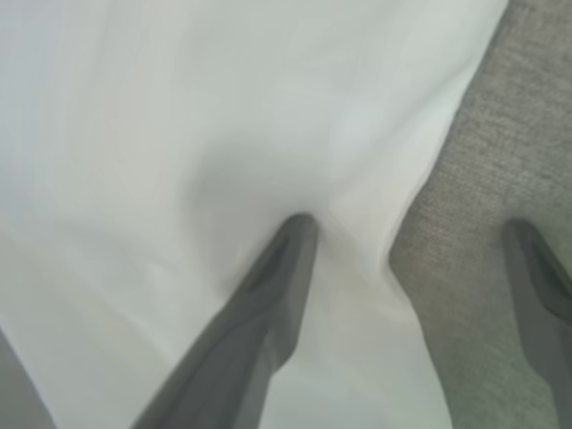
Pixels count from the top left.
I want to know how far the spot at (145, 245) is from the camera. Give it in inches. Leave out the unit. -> 5.5
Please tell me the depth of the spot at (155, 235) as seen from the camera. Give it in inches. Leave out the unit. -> 5.4
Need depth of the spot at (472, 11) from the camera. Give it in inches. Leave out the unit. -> 3.2
